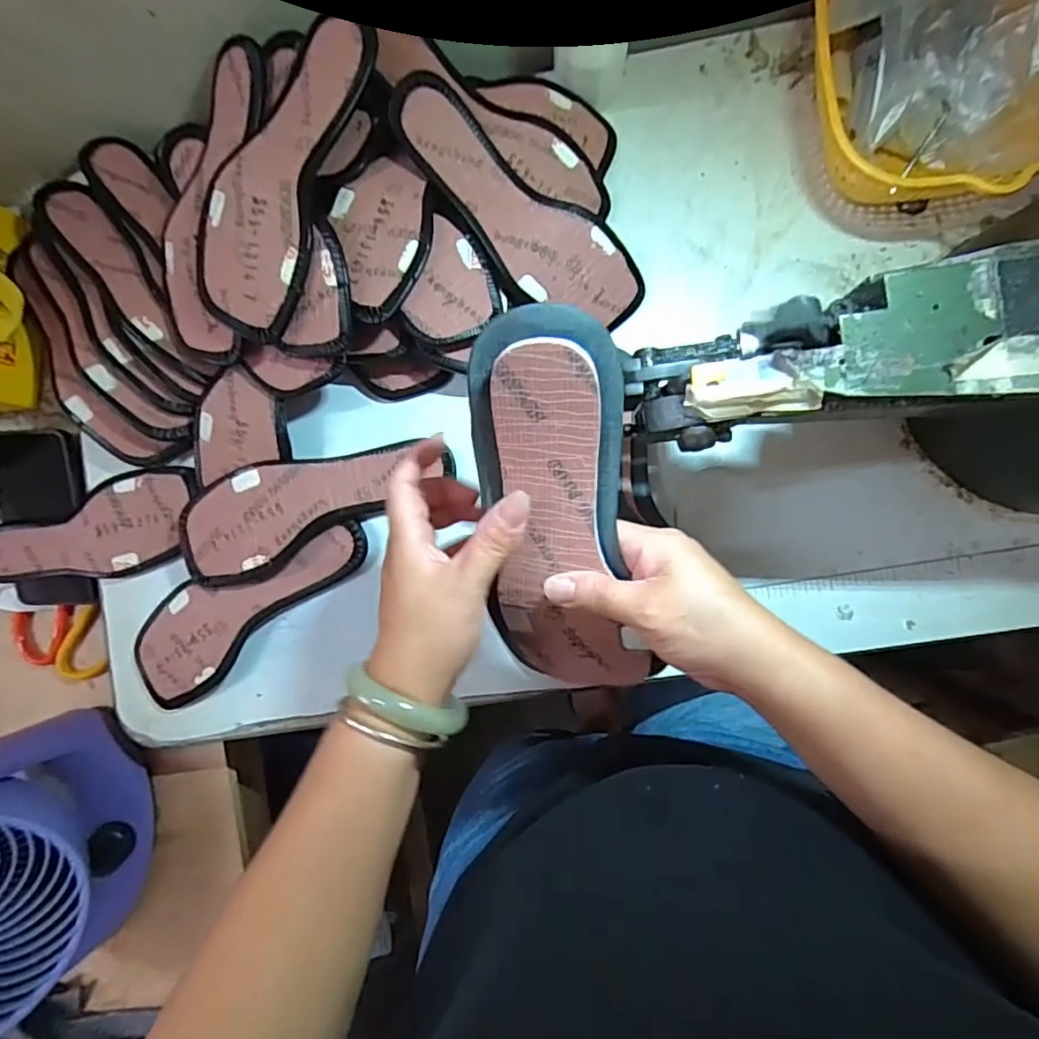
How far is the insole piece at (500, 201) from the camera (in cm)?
44.6
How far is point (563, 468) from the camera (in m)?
0.314
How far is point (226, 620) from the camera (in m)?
0.480
